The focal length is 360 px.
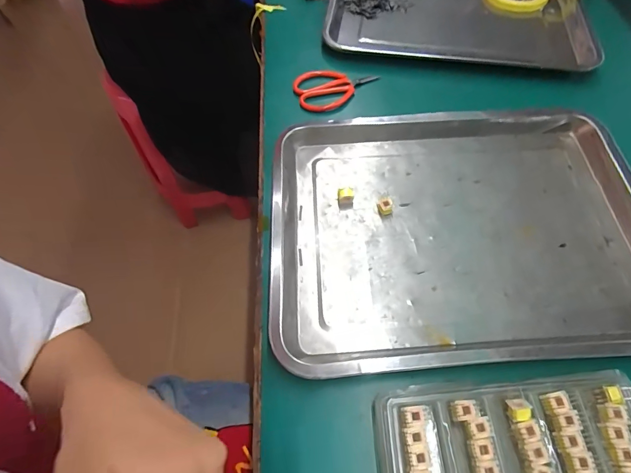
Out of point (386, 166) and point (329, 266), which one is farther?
point (386, 166)

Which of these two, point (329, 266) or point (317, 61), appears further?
point (317, 61)

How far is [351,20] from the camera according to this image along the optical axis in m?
0.563

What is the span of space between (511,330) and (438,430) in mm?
115

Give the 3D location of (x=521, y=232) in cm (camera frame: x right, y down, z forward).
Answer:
(21.8, -0.4, 36.0)

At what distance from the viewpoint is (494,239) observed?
0.360 meters

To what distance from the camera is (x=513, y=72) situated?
1.524 feet

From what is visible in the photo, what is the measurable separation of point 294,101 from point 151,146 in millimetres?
690

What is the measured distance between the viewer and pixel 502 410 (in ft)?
0.898

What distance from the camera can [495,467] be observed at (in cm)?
24.3

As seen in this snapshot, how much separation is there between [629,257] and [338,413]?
0.328 meters

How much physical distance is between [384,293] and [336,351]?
0.233 feet

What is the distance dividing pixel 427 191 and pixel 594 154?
0.203 m

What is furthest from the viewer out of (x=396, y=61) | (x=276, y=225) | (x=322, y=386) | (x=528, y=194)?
(x=396, y=61)

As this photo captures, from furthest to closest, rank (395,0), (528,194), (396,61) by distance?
(395,0) > (396,61) > (528,194)

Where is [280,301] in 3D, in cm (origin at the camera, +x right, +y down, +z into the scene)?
(-3.0, 5.7, 31.5)

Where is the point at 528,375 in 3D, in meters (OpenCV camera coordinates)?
(0.181, 0.118, 0.288)

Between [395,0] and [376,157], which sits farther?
[395,0]

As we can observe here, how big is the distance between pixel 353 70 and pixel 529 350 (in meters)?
0.401

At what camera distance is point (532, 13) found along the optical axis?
554 millimetres

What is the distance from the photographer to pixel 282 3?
23.17 inches

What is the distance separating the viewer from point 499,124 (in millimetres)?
416

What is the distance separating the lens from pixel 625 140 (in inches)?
24.74
